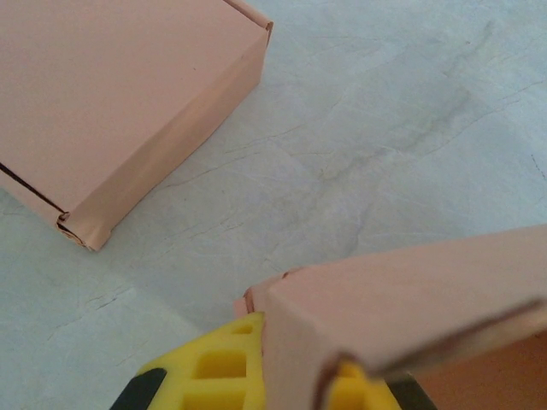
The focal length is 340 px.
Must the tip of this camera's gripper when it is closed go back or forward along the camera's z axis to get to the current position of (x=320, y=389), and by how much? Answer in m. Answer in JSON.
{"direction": "back", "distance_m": 0.035}

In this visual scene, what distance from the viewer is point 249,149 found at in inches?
8.03

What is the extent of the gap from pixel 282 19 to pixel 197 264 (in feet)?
0.629

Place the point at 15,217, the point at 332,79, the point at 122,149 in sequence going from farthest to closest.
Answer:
1. the point at 332,79
2. the point at 15,217
3. the point at 122,149

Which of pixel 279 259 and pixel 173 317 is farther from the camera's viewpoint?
pixel 279 259

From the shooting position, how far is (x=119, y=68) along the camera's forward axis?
15.7 centimetres

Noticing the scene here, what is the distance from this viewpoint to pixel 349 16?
0.869 feet

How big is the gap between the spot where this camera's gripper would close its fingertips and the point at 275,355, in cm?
2.6

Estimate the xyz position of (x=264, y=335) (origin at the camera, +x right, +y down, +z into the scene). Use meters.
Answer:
(-0.001, 0.030, 0.077)

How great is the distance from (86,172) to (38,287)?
6.4cm

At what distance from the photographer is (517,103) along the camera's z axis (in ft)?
0.876

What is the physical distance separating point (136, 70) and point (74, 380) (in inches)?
5.64

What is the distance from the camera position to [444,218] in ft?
0.700

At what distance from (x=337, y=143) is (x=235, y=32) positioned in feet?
0.295

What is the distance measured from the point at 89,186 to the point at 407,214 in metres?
0.176

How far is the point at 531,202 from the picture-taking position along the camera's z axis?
9.16 inches

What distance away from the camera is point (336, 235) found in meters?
0.194

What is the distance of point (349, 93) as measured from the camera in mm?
236

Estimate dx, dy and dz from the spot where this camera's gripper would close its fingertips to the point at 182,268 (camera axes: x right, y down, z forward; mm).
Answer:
(-45, -3, 78)

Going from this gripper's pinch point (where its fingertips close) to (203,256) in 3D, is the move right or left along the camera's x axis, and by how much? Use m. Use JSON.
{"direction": "left", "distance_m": 0.035}

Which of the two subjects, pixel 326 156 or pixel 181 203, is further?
pixel 326 156

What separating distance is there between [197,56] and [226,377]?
0.151 meters

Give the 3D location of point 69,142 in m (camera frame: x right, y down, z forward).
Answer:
(-0.084, -0.027, 0.140)

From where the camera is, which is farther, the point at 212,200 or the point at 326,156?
the point at 326,156

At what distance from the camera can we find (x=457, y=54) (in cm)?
27.5

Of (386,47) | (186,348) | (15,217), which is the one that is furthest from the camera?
(386,47)

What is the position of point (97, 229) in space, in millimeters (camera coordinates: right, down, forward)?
(-80, 11, 155)
